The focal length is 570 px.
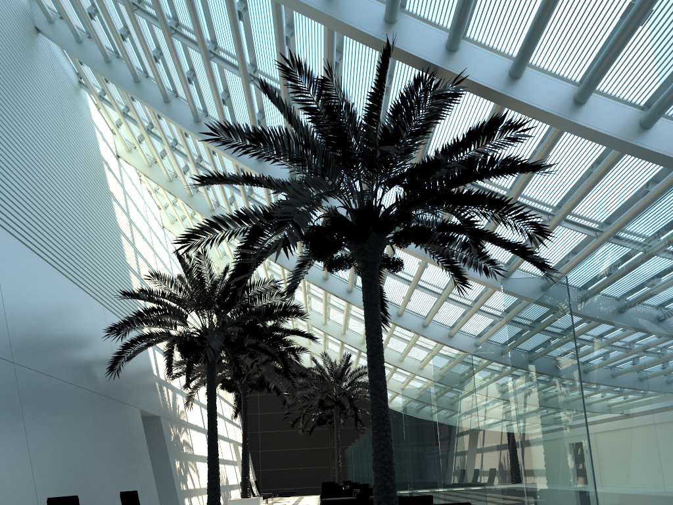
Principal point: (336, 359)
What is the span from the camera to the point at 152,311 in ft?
44.1

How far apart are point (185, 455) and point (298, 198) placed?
1414 cm

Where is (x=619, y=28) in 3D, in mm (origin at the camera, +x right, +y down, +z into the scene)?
(3312, -3868, 6708)

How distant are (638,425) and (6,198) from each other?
10.8 m

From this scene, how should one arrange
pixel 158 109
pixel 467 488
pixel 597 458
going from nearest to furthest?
pixel 597 458, pixel 467 488, pixel 158 109

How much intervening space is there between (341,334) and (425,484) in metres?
16.7

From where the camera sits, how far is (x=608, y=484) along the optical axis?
389cm

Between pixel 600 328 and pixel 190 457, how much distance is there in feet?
57.3

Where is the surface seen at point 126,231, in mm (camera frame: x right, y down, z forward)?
(-6973, -4229, 19029)

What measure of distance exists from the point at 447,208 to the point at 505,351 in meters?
2.03

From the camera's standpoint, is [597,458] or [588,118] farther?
[588,118]

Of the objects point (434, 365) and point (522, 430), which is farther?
point (434, 365)

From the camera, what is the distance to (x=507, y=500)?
6039 mm

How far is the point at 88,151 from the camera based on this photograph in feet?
55.4

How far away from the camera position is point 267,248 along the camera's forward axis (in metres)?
8.48

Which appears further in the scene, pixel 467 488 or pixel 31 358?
pixel 31 358

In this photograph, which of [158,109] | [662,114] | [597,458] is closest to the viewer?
[597,458]

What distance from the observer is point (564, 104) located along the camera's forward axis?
7900 millimetres

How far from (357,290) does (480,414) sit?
44.3 feet

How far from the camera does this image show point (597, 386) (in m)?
3.98

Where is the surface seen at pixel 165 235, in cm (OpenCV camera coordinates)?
(-801, -580, 2681)

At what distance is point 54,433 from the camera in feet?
31.8

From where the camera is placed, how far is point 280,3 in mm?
8377
